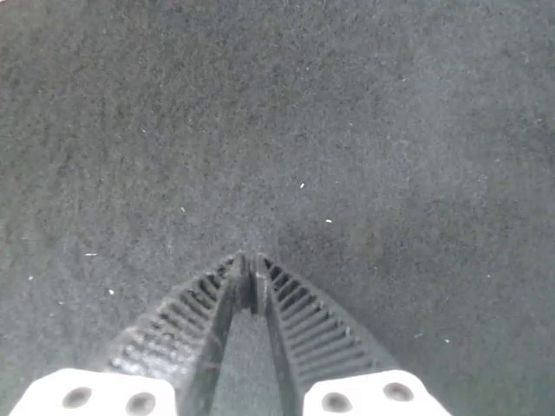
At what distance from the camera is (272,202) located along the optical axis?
0.151 m

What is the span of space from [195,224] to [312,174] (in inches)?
1.93

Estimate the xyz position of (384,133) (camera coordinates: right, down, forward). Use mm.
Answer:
(44, -27, 154)

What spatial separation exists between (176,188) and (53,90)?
0.209 ft

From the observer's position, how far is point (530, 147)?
15.3 centimetres

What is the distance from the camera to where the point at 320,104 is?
0.509 ft

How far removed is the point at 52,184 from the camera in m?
0.154

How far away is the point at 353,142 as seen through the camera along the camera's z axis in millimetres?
154

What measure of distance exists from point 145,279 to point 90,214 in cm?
3.3

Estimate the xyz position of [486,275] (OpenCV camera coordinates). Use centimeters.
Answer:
(8.1, 2.8, 15.0)

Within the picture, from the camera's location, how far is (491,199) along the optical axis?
152 mm

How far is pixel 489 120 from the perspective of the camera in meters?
0.154

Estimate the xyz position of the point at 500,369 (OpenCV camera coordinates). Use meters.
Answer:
(0.085, 0.062, 0.147)

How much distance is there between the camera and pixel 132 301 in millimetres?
148

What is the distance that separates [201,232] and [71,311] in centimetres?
5.6

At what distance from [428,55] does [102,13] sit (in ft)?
0.428

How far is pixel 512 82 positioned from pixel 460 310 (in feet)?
0.299

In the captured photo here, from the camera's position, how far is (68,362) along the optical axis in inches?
5.78
